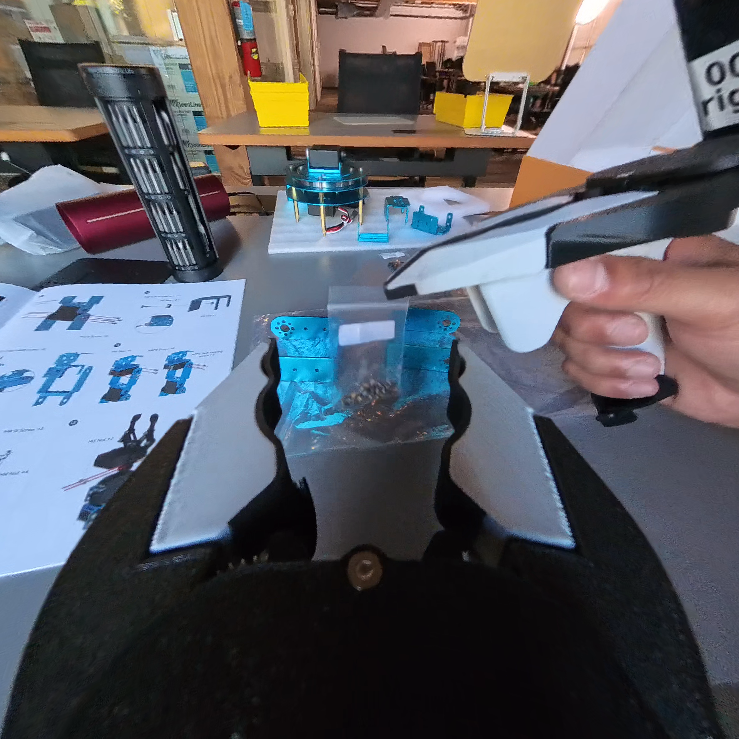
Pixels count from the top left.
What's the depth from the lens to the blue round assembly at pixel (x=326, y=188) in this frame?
414 mm
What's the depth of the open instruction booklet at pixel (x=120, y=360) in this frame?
263 mm
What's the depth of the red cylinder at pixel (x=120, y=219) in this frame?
394 mm
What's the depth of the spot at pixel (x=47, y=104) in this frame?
1721 mm
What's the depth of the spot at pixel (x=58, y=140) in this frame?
1058 mm
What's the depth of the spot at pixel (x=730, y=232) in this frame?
303 mm
